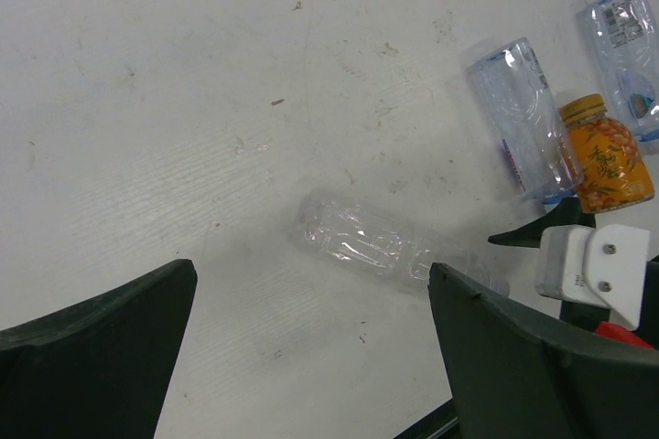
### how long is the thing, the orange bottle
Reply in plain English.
The longest side of the orange bottle is approximately 4.7 in.

